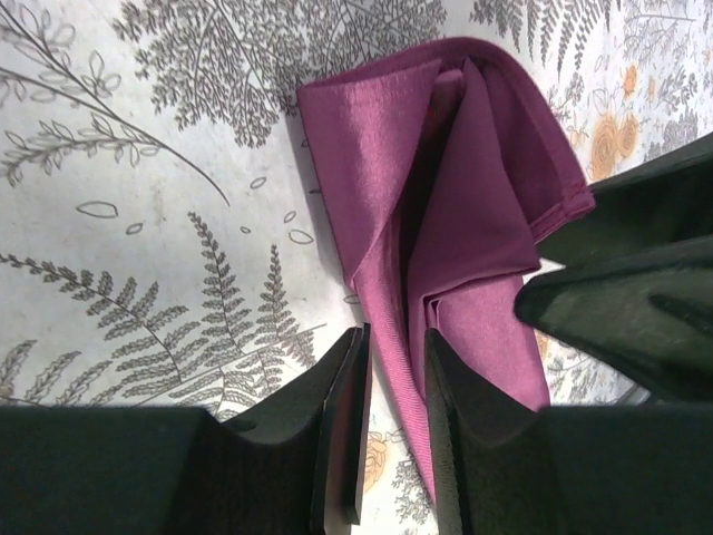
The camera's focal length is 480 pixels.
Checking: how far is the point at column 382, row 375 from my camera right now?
20.1 centimetres
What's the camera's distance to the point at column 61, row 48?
11.1 centimetres
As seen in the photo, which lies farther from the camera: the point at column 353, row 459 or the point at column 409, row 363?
The point at column 409, row 363
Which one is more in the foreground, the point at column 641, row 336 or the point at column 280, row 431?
The point at column 280, row 431
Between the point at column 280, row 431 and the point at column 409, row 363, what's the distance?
13.3 centimetres
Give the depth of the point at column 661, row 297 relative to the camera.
11.2 centimetres
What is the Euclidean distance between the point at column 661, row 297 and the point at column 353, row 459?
8.4 centimetres
